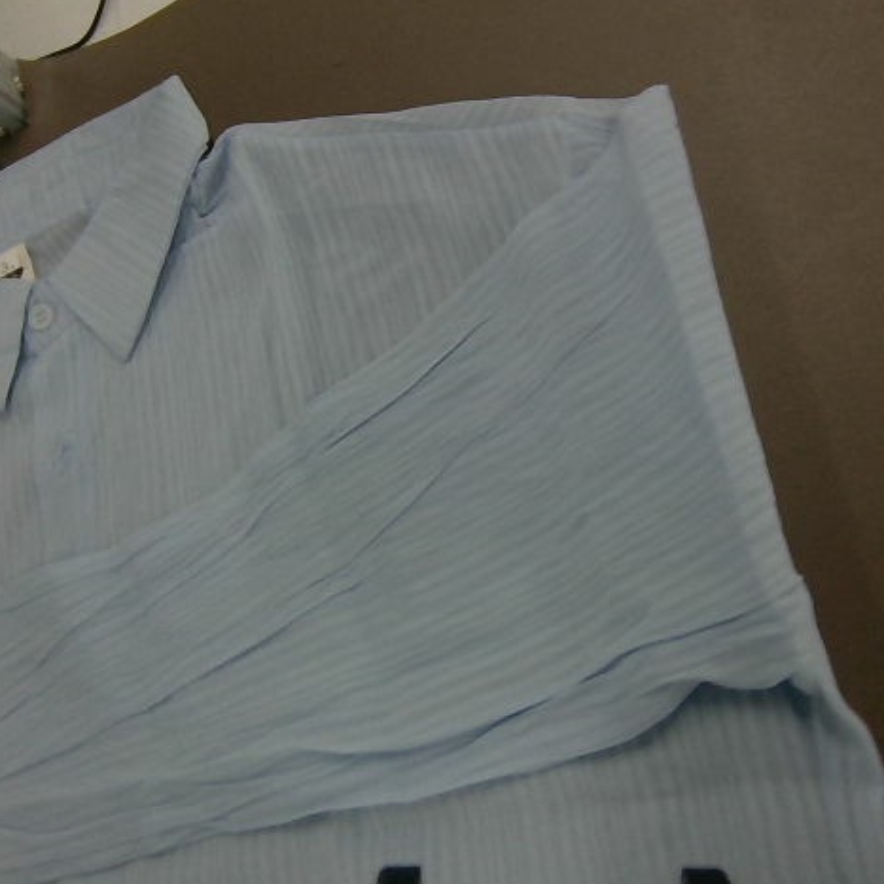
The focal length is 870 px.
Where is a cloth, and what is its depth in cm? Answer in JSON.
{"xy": [407, 519], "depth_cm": 30.8}
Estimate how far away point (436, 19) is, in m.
0.355
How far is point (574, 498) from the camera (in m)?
0.284
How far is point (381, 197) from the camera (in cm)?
34.4
